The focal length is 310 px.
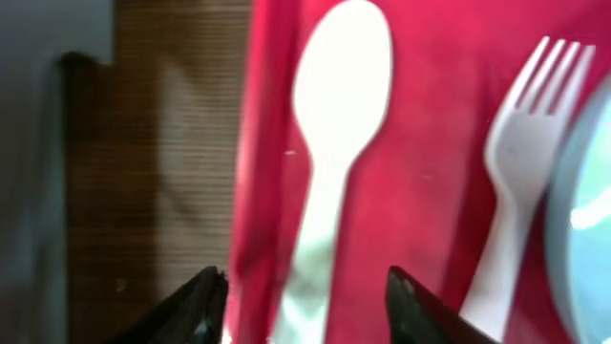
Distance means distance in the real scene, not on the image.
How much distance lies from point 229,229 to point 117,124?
6.2 centimetres

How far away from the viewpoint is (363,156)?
121 millimetres

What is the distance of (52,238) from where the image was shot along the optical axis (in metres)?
0.126

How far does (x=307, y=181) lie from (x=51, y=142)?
105 mm

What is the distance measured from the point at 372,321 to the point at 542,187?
8.4 centimetres

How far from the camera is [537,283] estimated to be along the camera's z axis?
122 millimetres

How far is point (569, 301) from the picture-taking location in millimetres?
118

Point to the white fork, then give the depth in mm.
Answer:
(520, 191), 117 mm

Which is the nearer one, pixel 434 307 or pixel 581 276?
pixel 434 307

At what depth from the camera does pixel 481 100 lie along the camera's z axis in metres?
0.119

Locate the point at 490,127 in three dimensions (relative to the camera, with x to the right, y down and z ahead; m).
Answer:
(0.071, -0.018, 0.119)

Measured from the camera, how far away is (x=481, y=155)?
0.394ft

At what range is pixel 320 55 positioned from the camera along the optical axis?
0.115 m

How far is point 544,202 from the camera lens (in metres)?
0.119

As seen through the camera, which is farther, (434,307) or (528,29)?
(528,29)

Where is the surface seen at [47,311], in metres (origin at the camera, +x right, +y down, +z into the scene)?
(-0.106, 0.057, 0.126)

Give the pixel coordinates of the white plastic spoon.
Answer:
[329,143]
